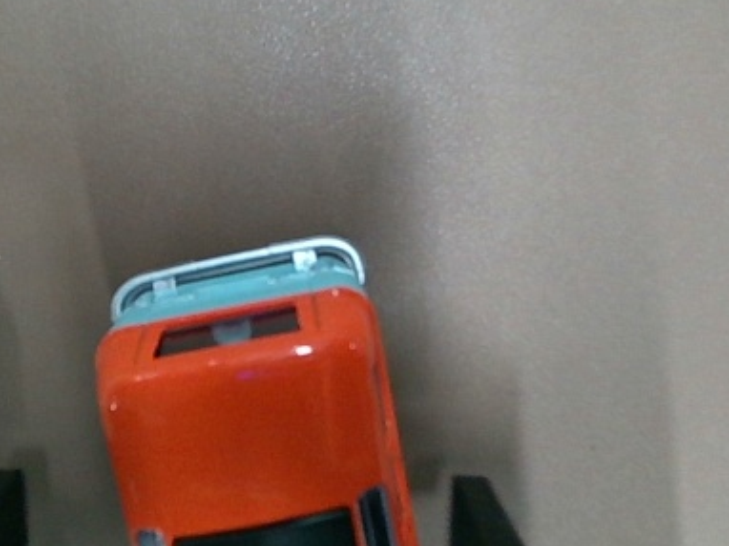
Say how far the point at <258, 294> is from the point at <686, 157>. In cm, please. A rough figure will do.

Approximately 10 centimetres

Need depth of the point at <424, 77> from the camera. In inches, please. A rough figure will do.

Approximately 6 inches

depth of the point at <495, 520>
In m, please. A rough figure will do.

Approximately 0.13 metres

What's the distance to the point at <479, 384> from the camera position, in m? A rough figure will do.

Approximately 0.17 metres

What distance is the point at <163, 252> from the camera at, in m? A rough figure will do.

Approximately 0.15 metres

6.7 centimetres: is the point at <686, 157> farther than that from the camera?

Yes

